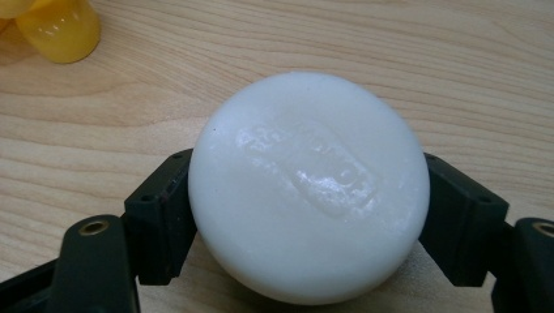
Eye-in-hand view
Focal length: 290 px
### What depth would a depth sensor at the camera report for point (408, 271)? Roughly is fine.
About 0.10 m

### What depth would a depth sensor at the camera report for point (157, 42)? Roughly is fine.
About 0.14 m

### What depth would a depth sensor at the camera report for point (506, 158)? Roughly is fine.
About 0.11 m

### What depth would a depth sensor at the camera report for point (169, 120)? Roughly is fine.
About 0.12 m

